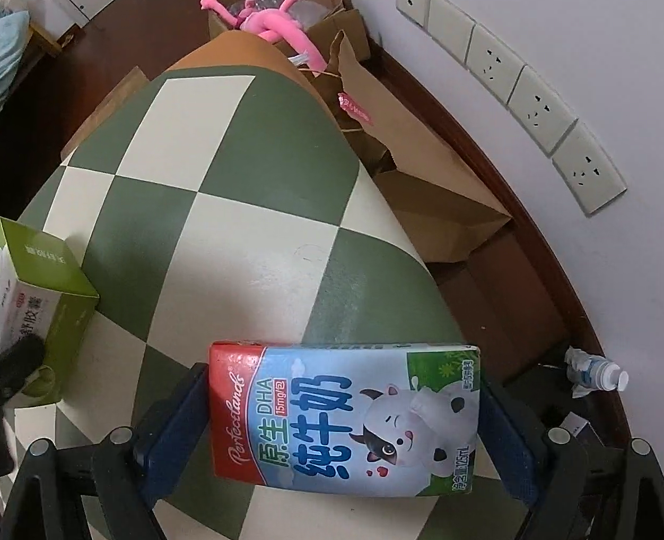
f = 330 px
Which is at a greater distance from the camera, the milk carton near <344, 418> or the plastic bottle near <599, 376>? plastic bottle
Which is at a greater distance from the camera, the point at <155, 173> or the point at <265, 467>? point at <155, 173>
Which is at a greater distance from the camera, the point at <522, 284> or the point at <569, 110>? point at <522, 284>
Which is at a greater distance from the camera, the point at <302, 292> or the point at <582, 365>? point at <582, 365>
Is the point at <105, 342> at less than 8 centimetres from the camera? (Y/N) N.
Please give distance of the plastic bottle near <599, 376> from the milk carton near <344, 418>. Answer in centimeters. 46.3
